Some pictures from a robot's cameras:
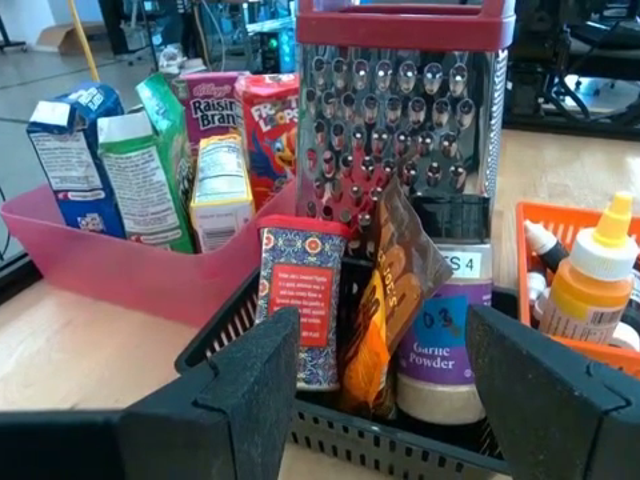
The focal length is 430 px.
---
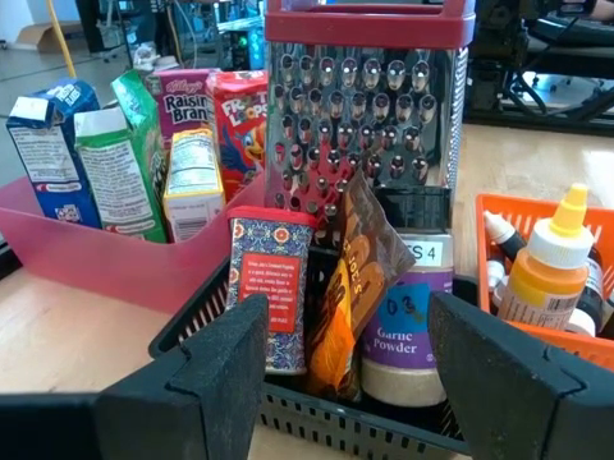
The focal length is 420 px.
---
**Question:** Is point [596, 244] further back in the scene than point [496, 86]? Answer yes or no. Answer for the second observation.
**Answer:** no

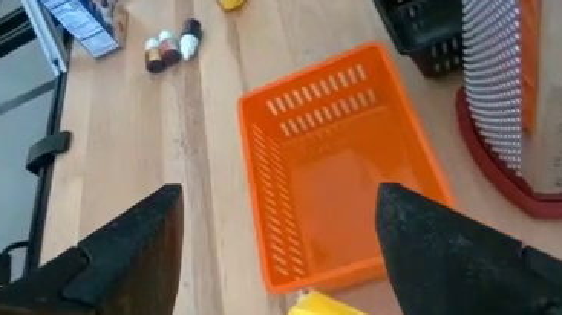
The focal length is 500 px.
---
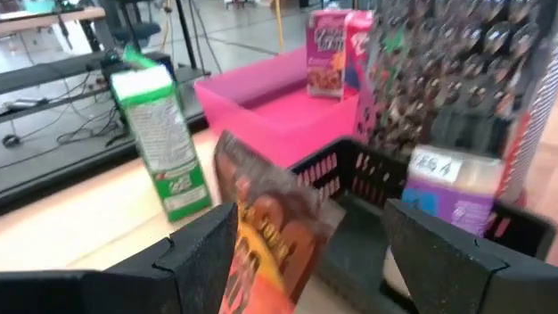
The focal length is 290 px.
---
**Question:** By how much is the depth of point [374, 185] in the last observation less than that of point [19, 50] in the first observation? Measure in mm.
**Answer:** 5246 millimeters

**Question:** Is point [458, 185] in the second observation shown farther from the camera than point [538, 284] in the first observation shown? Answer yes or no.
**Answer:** yes

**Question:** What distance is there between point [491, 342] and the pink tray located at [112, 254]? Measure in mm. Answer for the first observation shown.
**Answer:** 258 millimeters

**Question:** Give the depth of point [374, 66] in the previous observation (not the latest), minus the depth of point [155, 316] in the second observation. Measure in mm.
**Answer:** 59 millimeters

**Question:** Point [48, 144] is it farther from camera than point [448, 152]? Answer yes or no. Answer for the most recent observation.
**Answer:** yes

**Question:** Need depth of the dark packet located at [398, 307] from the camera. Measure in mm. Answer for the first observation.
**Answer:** 165 millimeters

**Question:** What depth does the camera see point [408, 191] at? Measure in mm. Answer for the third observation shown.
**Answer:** 104 millimeters

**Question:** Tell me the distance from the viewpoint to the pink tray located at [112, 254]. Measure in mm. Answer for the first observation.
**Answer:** 283 millimeters

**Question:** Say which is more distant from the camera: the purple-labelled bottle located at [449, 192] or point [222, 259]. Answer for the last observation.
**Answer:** the purple-labelled bottle located at [449, 192]

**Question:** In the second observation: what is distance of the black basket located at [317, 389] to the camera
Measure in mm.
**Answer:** 198 millimeters

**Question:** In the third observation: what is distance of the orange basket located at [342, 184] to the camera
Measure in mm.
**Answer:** 365 millimeters

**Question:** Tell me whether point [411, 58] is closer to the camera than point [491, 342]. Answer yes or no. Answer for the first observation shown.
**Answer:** no

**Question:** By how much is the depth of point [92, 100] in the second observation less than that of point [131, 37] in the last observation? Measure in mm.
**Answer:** 2348 millimeters

